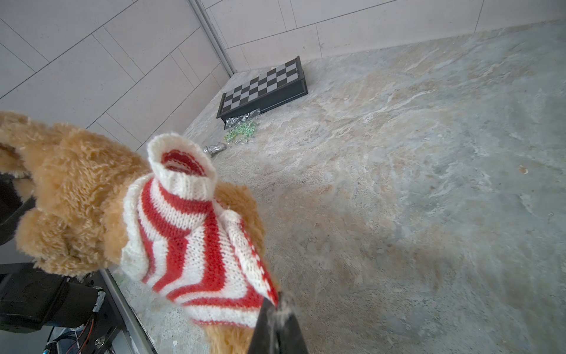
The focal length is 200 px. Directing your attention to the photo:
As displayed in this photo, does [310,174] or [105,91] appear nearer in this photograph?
[310,174]

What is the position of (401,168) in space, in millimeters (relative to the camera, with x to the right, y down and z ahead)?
(189, -30, 291)

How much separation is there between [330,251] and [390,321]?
0.091 meters

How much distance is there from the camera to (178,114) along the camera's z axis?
0.725 metres

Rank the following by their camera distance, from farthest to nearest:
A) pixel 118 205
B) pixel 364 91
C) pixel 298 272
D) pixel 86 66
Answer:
pixel 86 66
pixel 364 91
pixel 298 272
pixel 118 205

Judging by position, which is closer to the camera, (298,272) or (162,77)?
(298,272)

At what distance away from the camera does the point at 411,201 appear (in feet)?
0.856

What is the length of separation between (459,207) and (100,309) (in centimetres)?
59.1

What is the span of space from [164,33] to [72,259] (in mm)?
741

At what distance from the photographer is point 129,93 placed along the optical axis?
60.9cm

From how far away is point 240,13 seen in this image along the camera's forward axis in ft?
2.058

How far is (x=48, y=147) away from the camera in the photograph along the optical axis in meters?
0.149

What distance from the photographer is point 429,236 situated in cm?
23.1

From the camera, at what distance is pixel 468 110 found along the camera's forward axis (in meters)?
0.297

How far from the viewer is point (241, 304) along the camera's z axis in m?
0.108

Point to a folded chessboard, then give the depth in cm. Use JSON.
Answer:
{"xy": [263, 88], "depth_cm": 52.6}

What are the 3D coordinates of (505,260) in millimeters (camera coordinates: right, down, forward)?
(230, 64, 196)

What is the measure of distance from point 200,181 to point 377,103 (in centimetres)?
39.6
